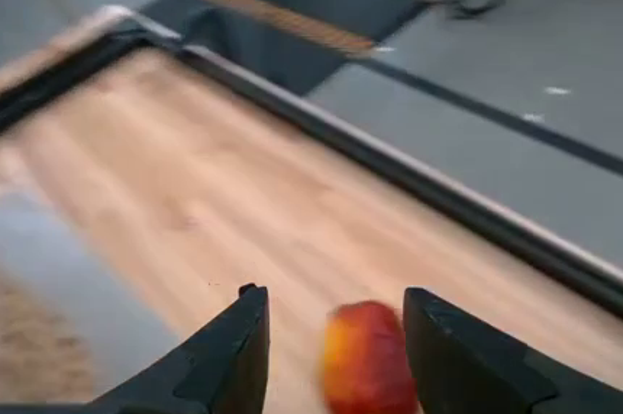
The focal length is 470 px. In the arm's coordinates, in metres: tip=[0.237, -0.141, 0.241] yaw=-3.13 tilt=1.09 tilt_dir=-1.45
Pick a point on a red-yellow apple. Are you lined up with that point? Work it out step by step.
Red-yellow apple: at (362, 366)
Going straight down, the gripper lands: below the picture
Error right in the picture ~ -0.008 m
Error up in the picture ~ 0.064 m
Picture right, in the arm's axes = (cos(yaw), sin(yaw)) = (cos(-3.13), sin(-3.13)) = (-1.000, -0.012)
Picture up, in the arm's axes = (-sin(yaw), cos(yaw)) = (0.012, -1.000)
Move = error right * picture right + error up * picture up = -0.008 * (-1.000, -0.012) + 0.064 * (0.012, -1.000) = (0.009, -0.064) m
New position = tip + move = (0.237, -0.141) + (0.009, -0.064) = (0.246, -0.205) m
Length of the move = sqrt(0.009**2 + (-0.064)**2) = 0.065 m
Lined up (within 0.02 m)? 0.065 >= 0.02, so no
